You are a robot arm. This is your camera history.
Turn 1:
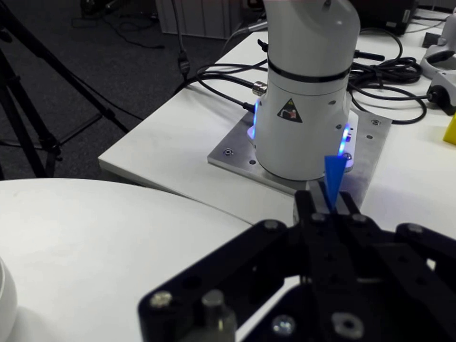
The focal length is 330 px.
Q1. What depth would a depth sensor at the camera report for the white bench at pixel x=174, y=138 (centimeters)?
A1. 60cm

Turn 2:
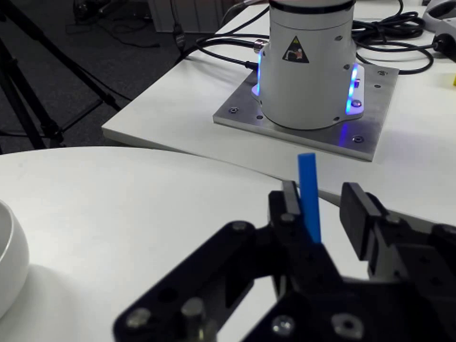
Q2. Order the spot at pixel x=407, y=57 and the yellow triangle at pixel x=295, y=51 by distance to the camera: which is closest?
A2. the yellow triangle at pixel x=295, y=51

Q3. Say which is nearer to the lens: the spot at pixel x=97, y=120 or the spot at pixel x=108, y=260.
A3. the spot at pixel x=108, y=260

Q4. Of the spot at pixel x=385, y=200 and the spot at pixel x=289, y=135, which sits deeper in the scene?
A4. the spot at pixel x=289, y=135

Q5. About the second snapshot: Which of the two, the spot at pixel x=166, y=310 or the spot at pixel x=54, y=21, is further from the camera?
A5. the spot at pixel x=54, y=21

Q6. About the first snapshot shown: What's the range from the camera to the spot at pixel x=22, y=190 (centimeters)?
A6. 53cm

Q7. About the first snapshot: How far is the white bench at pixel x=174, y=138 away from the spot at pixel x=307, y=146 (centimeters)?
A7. 26cm

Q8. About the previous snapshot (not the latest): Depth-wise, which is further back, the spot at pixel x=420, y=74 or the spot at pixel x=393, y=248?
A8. the spot at pixel x=420, y=74

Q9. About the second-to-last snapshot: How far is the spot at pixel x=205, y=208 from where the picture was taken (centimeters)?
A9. 48cm

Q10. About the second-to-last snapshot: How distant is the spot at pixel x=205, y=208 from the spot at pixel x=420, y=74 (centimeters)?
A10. 57cm

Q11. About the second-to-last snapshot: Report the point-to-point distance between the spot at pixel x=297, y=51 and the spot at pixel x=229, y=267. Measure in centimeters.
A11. 33cm

